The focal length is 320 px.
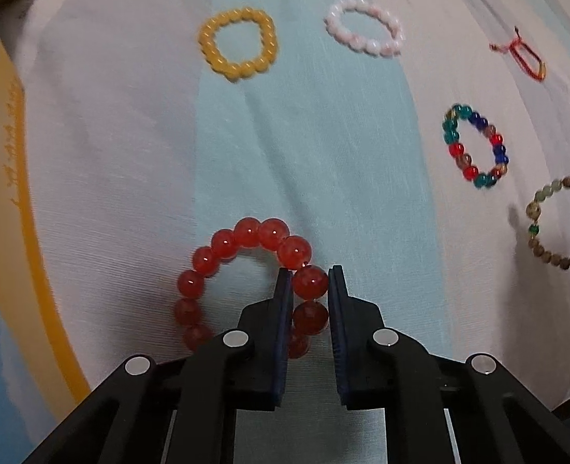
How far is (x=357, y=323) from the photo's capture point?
0.088 m

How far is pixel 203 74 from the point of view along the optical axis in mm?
179

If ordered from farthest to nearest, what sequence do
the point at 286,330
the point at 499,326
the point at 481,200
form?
the point at 481,200, the point at 499,326, the point at 286,330

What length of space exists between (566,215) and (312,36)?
270 millimetres

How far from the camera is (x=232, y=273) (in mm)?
153

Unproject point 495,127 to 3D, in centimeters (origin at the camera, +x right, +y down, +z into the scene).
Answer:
(16.7, -8.0, 20.3)

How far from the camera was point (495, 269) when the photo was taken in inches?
6.99

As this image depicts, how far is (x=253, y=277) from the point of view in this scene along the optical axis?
0.155 meters

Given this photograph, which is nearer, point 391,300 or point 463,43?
point 391,300

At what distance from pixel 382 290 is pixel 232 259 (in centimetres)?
8.0

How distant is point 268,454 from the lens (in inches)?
5.22

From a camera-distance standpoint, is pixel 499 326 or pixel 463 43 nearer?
pixel 499 326

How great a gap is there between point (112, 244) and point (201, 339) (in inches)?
2.59

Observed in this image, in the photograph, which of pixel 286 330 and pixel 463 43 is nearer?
pixel 286 330

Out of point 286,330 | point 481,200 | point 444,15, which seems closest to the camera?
point 286,330

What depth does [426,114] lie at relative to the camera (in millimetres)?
198

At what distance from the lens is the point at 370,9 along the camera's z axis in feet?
0.716

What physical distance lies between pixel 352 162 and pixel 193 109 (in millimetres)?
99

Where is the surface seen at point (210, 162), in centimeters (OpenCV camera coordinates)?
(-4.0, -3.7, 16.5)

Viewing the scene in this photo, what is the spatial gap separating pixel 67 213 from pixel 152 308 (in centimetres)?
7.2

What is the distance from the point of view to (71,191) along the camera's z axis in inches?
5.84

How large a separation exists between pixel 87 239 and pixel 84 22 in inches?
7.21

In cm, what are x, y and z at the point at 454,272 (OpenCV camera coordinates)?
(10.1, 2.6, 17.2)
